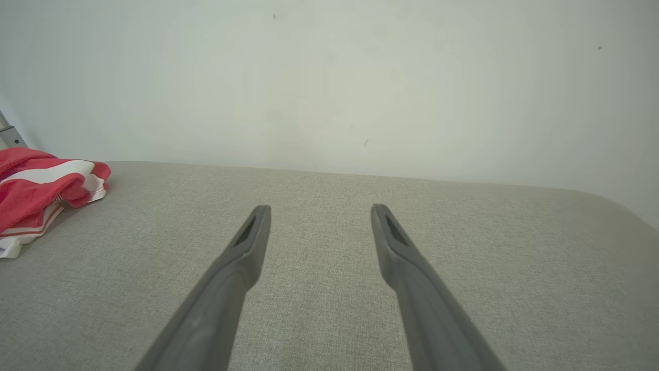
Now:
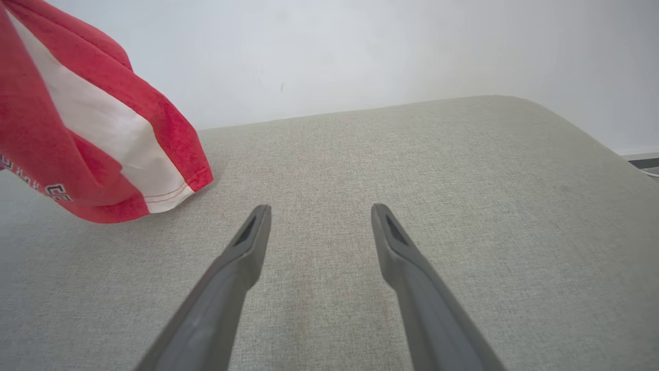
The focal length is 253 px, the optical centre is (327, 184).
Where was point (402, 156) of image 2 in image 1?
[498, 248]
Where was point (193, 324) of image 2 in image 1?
on the gripper
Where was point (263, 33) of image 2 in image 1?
[363, 95]
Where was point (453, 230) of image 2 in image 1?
[557, 344]
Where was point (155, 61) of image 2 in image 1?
[263, 101]
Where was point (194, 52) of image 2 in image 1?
[298, 100]
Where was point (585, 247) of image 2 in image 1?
out of view
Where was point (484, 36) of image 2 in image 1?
[576, 130]
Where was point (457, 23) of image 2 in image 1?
[551, 114]
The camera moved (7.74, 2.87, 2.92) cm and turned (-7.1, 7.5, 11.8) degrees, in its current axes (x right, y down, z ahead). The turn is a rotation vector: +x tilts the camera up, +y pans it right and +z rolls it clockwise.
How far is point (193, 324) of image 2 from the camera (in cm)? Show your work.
Match in image 1: it moves with the camera, so can't triangulate
Estimated depth ~ 5.7 cm
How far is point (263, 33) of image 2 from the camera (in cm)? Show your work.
Match in image 1: (363, 95)
Lens distortion: small
With the camera's turn undone = (363, 95) rotated by (7.1, -7.5, -11.8) degrees = (308, 56)
Disparity in x = 308 - 263 = 45 px
Pixels from centre = 308 - 327 = -19 px
Depth = (focal length * move right - pixels from centre * move ahead) / disparity = (253 * 7.74 - (-19) * 2.92) / 45 = (1958.22 - (-55.48)) / 45 = 2013.7 / 45 = 44.7 cm
